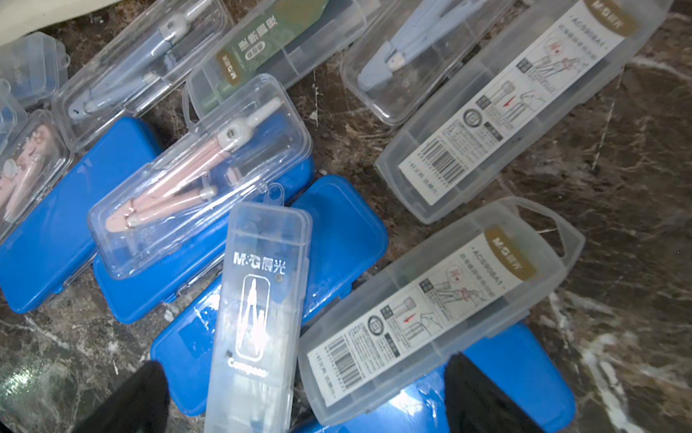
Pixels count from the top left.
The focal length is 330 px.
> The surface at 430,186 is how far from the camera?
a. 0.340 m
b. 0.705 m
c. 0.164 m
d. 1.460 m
c
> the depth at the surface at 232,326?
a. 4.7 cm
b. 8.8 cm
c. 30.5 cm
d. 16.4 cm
d
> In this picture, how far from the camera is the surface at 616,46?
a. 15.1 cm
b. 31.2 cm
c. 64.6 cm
a
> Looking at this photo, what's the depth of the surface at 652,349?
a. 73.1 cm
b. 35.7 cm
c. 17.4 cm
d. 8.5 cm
c
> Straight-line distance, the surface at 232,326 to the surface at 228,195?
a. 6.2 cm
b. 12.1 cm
a
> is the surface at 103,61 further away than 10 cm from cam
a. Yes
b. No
a
